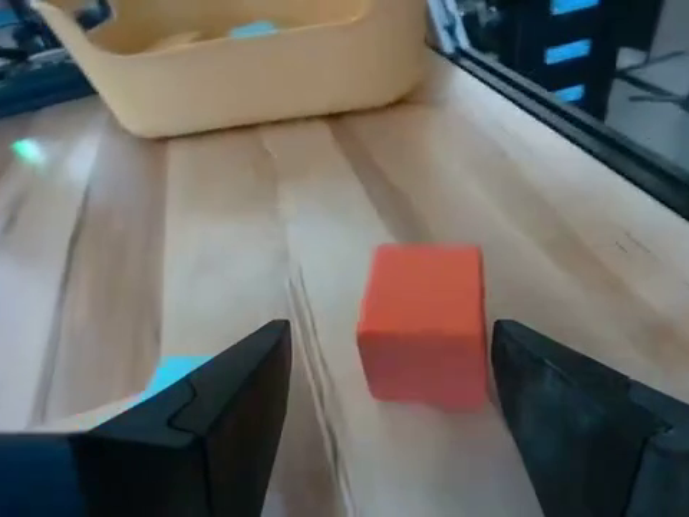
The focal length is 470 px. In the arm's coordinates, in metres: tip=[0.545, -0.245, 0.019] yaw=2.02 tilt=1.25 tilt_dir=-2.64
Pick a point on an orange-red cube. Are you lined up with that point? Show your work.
Orange-red cube: at (424, 342)
Going straight down, the gripper lands at: (397, 343)
Error right in the picture ≈ 0.006 m
Error up in the picture ≈ -0.003 m
Picture right, in the arm's axes = (cos(yaw), sin(yaw)) = (cos(2.02), sin(2.02)) = (-0.434, 0.901)
Picture up, in the arm's axes = (-sin(yaw), cos(yaw)) = (-0.901, -0.434)
Move = error right * picture right + error up * picture up = 0.006 * (-0.434, 0.901) + (-0.003) * (-0.901, -0.434) = (0.000, 0.007) m
Goal = tip + move = (0.545, -0.245) + (0.000, 0.007) = (0.545, -0.238) m
Distance to move = sqrt(0.000^2 + 0.007^2) = 0.007 m
Lined up (within 0.02 m)? 0.007 < 0.02, so yes
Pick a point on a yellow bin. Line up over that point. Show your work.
Yellow bin: at (253, 59)
Going straight down, the gripper lands at: (397, 343)
Error right in the picture ≈ -0.059 m
Error up in the picture ≈ 0.173 m
Picture right, in the arm's axes = (cos(yaw), sin(yaw)) = (cos(2.02), sin(2.02)) = (-0.434, 0.901)
Picture up, in the arm's axes = (-sin(yaw), cos(yaw)) = (-0.901, -0.434)
Move = error right * picture right + error up * picture up = -0.059 * (-0.434, 0.901) + 0.173 * (-0.901, -0.434) = (-0.130, -0.128) m
Goal = tip + move = (0.545, -0.245) + (-0.130, -0.128) = (0.415, -0.373) m
Distance to move = sqrt((-0.130)^2 + (-0.128)^2) = 0.182 m
Already lined up (within 0.02 m)? 0.182 >= 0.02, so no
